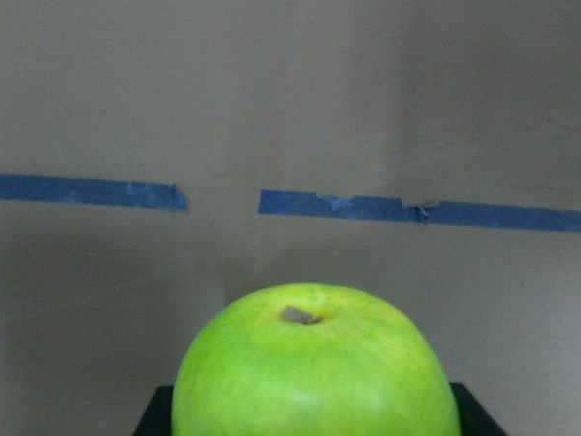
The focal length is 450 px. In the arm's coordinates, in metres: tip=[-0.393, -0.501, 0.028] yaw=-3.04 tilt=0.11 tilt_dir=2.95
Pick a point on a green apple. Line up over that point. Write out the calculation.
Green apple: pixel (309, 375)
Where the gripper would land: (307, 397)
Error right in the picture ≈ -0.003 m
Error up in the picture ≈ 0.020 m
Picture right, in the arm's axes = (cos(yaw), sin(yaw)) = (cos(-3.04), sin(-3.04)) = (-0.995, -0.101)
Picture up, in the arm's axes = (-sin(yaw), cos(yaw)) = (0.101, -0.995)
Move = error right · picture right + error up · picture up = -0.003 · (-0.995, -0.101) + 0.020 · (0.101, -0.995) = (0.005, -0.020) m
New position = tip + move = (-0.393, -0.501) + (0.005, -0.020) = (-0.388, -0.521) m
Length of the move = √(0.005² + (-0.020)²) = 0.021 m
Lined up already (within 0.02 m)? 0.021 ≥ 0.02, so no
